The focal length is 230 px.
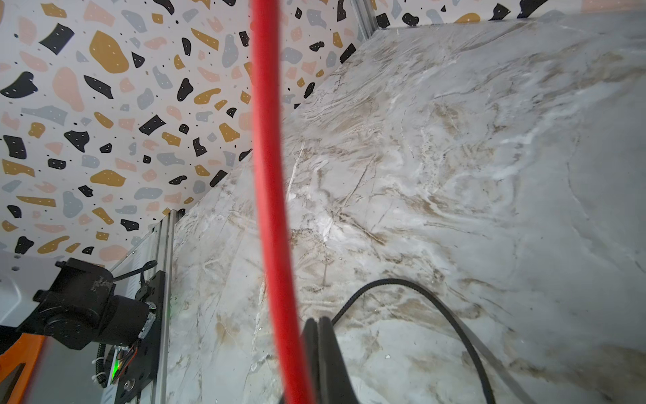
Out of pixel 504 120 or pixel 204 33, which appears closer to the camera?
pixel 504 120

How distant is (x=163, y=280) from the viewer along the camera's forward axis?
44.9cm

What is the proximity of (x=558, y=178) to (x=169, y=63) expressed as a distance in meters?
0.671

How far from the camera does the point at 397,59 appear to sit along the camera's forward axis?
45.6cm

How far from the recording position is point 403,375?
0.599 ft

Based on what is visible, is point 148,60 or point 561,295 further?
point 148,60

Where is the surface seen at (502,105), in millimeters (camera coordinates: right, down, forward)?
(224, -106, 274)

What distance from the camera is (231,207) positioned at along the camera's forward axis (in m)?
0.474

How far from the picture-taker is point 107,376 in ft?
1.243

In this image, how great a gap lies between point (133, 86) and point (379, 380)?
656mm

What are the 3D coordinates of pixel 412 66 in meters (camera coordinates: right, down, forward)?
(0.175, -0.230, 0.418)

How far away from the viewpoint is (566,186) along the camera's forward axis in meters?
0.197

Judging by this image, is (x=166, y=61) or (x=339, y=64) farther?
(x=339, y=64)

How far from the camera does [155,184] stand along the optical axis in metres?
0.589

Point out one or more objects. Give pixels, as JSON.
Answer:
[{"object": "red strand", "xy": [272, 175]}]

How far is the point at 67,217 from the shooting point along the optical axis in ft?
1.773

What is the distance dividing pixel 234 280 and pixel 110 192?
45.3cm

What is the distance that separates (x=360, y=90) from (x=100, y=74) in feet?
1.741
